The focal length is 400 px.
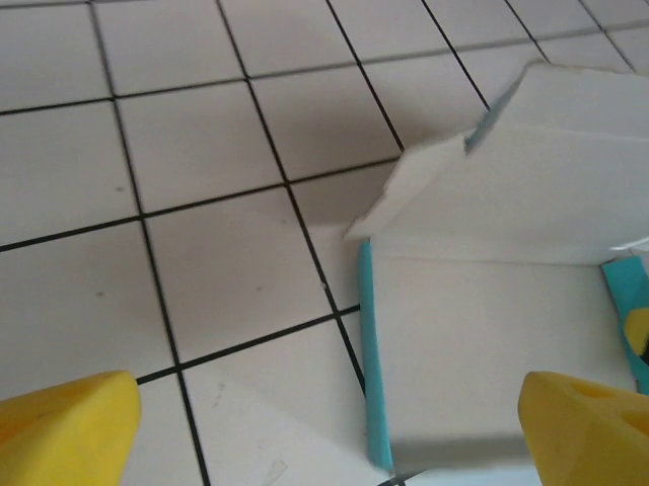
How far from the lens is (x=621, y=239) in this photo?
27.5 cm

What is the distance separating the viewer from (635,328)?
0.865 ft

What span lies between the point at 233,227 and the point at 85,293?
0.096 metres

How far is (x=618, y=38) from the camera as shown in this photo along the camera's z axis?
0.435 meters

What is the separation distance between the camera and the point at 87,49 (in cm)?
30.1

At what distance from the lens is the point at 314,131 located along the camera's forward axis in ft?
1.021

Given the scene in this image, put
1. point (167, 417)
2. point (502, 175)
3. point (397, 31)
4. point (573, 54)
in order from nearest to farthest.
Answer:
point (502, 175), point (167, 417), point (397, 31), point (573, 54)

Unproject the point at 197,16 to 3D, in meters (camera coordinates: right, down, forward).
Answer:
(-0.105, -0.192, 0.334)

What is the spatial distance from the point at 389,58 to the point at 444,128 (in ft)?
0.274

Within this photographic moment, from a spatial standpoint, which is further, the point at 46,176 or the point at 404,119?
the point at 404,119

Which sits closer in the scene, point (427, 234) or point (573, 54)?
point (427, 234)

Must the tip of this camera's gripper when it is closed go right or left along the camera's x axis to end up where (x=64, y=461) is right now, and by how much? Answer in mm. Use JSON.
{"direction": "left", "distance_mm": 46}

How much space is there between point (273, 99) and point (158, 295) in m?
0.173

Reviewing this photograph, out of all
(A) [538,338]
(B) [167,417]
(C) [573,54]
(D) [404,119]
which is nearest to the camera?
(B) [167,417]

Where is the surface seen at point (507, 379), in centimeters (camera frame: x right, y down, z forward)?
(12.2, 8.8, 26.2)

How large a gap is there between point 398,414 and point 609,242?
193mm

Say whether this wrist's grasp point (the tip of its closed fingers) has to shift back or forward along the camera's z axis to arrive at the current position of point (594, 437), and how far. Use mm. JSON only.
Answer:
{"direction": "back", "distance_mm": 24}

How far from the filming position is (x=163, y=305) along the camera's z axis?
0.241m

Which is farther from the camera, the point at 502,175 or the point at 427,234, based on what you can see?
the point at 427,234

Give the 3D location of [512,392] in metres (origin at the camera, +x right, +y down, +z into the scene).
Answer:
(0.124, 0.096, 0.259)

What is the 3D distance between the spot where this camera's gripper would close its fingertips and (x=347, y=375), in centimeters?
15.8

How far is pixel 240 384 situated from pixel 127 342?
0.069 m

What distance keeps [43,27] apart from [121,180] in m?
0.148

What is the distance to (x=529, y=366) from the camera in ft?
0.881

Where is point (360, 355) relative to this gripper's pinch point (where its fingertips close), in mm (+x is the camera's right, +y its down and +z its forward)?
(22, 35, 157)

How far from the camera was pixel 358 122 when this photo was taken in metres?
0.323

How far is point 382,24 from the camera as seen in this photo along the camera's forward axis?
1.223 ft
